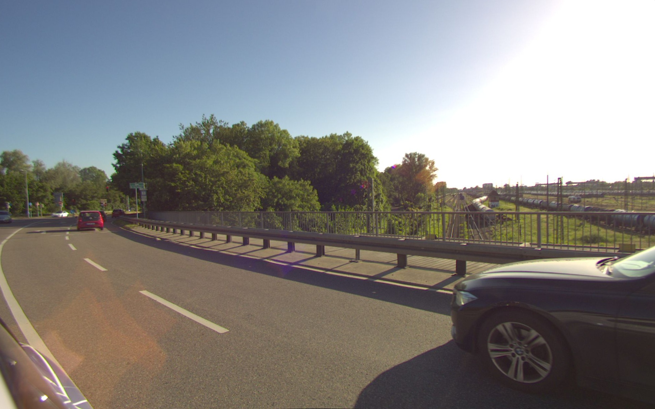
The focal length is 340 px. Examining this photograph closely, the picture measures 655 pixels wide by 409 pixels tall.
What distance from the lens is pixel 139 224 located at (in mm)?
26784

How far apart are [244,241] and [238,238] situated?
5.73 feet

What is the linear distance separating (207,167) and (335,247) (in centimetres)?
3446

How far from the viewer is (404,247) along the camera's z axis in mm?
7197

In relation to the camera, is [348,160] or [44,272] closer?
[44,272]

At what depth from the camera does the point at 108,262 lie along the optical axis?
910 centimetres

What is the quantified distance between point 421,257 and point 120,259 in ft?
27.1

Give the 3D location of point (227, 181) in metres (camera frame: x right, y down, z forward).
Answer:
(-10.62, -2.38, 37.86)

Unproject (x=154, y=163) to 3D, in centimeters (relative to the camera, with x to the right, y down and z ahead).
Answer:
(-2093, -488, 4238)

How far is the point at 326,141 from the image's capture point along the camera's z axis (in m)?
71.9

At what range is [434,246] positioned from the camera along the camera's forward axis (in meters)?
6.72

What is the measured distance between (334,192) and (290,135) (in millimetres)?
14519

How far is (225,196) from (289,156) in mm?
22462

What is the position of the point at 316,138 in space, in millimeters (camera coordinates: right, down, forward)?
(-1332, -12784, 69556)

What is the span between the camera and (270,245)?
444 inches

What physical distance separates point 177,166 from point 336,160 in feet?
125

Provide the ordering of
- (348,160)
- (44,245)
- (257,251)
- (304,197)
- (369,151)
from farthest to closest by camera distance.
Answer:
(369,151) > (348,160) > (304,197) > (44,245) > (257,251)

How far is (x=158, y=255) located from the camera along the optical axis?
33.9 ft

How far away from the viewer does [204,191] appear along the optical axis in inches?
1395

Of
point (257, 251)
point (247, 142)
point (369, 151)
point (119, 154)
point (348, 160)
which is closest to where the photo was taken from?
point (257, 251)

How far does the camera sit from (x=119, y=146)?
56.6 meters

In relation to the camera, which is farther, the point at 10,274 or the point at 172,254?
the point at 172,254

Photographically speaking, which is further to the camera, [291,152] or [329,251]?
[291,152]
